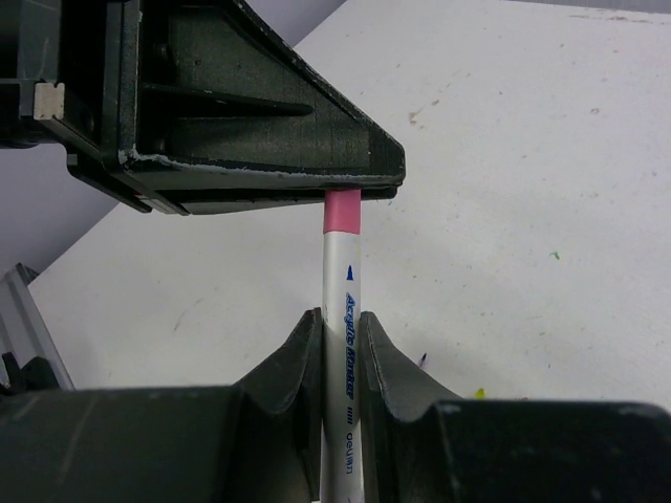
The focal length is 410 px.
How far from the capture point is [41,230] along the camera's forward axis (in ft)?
1.871

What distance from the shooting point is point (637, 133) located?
0.365m

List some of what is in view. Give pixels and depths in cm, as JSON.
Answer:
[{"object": "pink cap", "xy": [342, 212], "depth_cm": 13.7}, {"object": "pen barrel", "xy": [341, 283], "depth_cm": 13.4}]

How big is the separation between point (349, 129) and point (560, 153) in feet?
1.067

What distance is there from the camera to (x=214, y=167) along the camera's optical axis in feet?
0.372

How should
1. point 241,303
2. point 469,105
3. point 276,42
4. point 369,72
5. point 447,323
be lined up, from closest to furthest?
point 276,42
point 447,323
point 241,303
point 469,105
point 369,72

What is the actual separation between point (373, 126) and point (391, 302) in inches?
9.38

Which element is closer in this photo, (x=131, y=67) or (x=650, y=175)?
(x=131, y=67)

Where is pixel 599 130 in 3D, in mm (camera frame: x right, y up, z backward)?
(239, 119, -381)

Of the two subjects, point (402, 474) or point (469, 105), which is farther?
point (469, 105)

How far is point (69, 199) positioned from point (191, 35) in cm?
56.7

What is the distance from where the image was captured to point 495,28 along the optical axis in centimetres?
51.7

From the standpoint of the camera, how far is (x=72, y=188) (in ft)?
1.876

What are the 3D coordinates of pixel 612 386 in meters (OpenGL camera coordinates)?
(0.176, -0.084, -0.267)

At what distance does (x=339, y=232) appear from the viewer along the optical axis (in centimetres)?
13.7

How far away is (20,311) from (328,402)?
0.556 meters

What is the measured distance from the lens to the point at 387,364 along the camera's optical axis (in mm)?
95

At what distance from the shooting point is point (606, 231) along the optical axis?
32.6 cm
